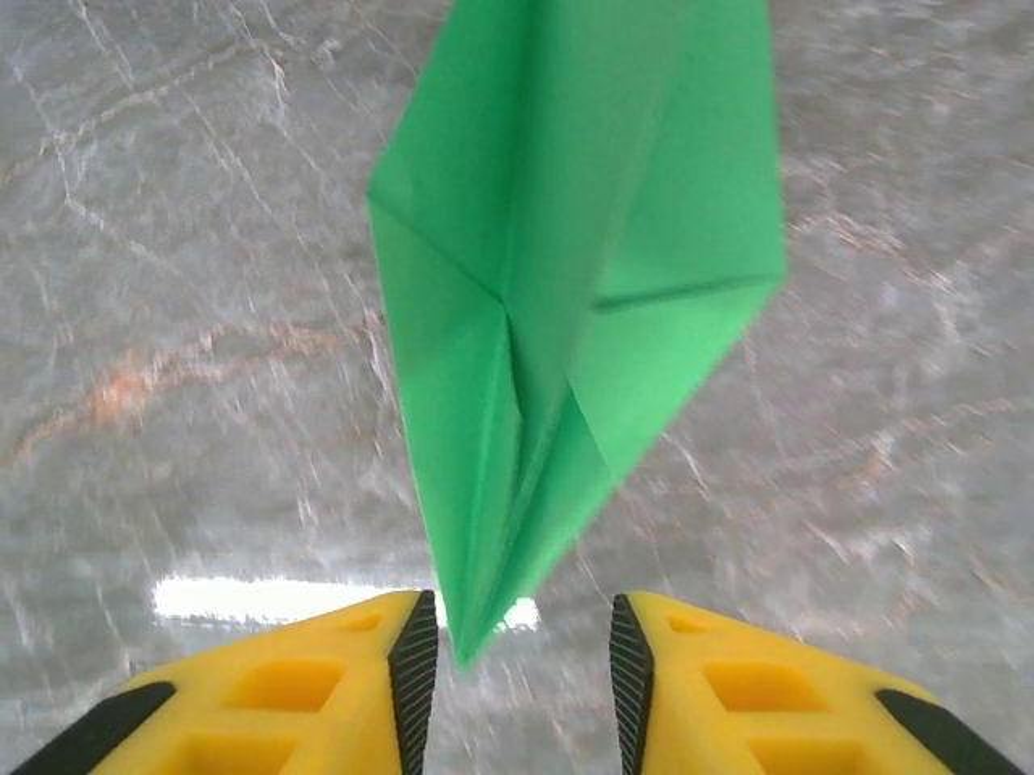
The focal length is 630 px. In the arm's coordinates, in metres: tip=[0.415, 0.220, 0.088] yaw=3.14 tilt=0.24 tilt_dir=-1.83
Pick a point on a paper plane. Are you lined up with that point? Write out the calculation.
Paper plane: at (564, 291)
Going straight down, the gripper lands at: (510, 480)
Error right in the image ≈ 0.012 m
Error up in the image ≈ 0.044 m
Image right, in the arm's axes = (cos(yaw), sin(yaw)) = (cos(3.14), sin(3.14)) = (-1.000, 0.002)
Image up, in the arm's axes = (-sin(yaw), cos(yaw)) = (-0.002, -1.000)
Move = error right * image right + error up * image up = 0.012 * (-1.000, 0.002) + 0.044 * (-0.002, -1.000) = (-0.012, -0.044) m
Target = tip + move = (0.415, 0.220) + (-0.012, -0.044) = (0.403, 0.176) m
Distance to move = sqrt((-0.012)^2 + (-0.044)^2) = 0.046 m
Lined up (within 0.02 m)? 0.046 >= 0.02, so no
